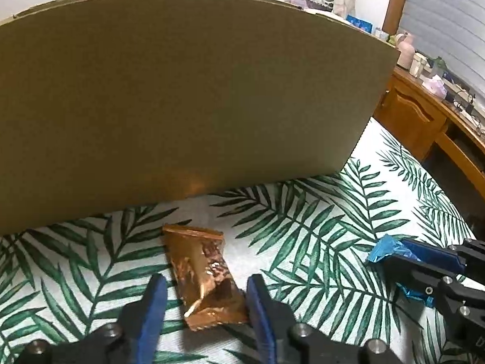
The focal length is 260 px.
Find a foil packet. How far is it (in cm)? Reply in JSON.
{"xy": [210, 293], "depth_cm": 11.2}
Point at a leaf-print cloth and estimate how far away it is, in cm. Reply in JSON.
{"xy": [290, 231], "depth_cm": 16.0}
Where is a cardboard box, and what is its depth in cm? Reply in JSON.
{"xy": [87, 104], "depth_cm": 9.1}
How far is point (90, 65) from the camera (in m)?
0.077
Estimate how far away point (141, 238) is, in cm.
14.5
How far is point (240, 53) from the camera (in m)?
0.094
